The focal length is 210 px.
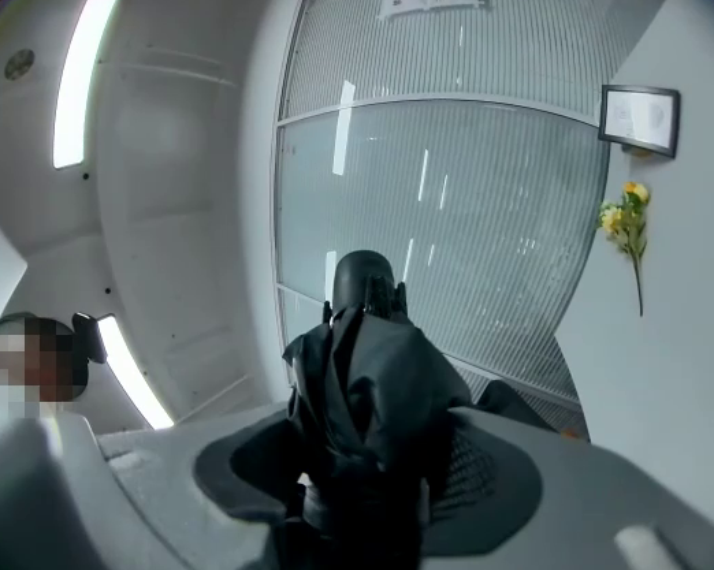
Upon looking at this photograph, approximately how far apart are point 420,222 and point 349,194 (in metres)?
0.391

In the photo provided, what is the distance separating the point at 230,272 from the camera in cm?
205.9

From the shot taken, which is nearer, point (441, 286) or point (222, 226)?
point (441, 286)

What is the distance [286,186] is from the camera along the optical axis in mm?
1244

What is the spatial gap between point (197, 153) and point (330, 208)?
5.776 feet

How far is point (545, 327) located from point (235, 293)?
100.74 inches

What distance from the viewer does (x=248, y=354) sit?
7.914 ft

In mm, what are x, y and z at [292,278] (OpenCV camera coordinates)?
(-461, -51, 1439)

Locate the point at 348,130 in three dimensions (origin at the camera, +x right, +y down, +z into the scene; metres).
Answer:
(-0.049, -0.768, 0.904)

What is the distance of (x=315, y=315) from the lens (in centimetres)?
139.7

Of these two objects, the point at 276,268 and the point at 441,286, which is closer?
the point at 441,286

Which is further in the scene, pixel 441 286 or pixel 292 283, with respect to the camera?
pixel 292 283

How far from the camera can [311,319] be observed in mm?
1441

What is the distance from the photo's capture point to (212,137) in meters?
1.551

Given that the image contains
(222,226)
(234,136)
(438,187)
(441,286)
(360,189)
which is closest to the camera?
(438,187)

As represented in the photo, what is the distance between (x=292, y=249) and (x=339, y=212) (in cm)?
48.1

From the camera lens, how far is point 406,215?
0.863 meters

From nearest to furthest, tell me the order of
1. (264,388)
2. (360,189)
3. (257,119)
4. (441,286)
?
(441,286) → (360,189) → (257,119) → (264,388)

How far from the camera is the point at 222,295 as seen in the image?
237.5 cm

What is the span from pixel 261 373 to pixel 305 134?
2513 mm

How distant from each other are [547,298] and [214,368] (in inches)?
137.15

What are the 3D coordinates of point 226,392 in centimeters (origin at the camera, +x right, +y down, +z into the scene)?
(-186.5, 149.4, 243.1)

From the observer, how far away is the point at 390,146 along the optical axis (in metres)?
0.816
